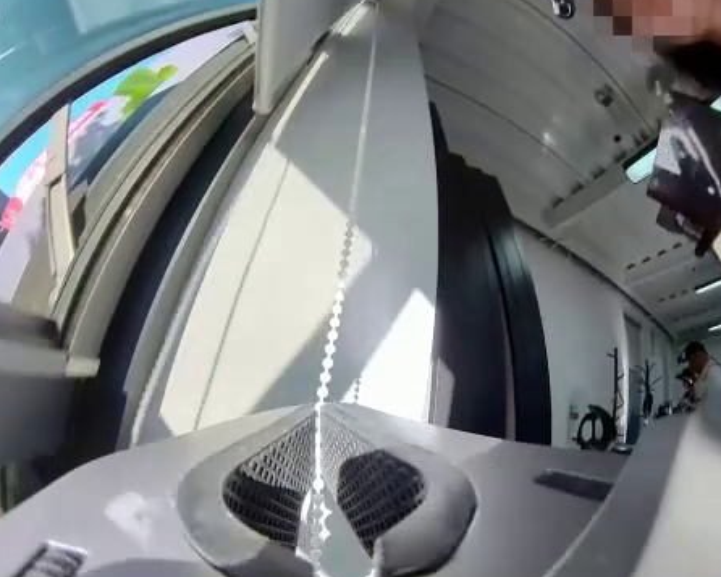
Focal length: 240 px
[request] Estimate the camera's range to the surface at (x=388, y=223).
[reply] Along the camera's viewing axis, the surface at (x=388, y=223) is 276 mm out.
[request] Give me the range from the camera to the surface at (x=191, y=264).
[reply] By my estimate, the surface at (x=191, y=264) is 186 mm from the camera.
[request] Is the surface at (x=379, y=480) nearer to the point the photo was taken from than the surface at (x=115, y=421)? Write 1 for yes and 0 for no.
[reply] 1
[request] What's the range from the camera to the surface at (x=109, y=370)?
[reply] The surface at (x=109, y=370) has a depth from the camera of 115 mm.
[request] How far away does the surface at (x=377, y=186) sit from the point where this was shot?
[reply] The camera sees the surface at (x=377, y=186) at a depth of 291 mm.
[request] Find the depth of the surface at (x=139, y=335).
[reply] The image puts the surface at (x=139, y=335) at a depth of 133 mm.
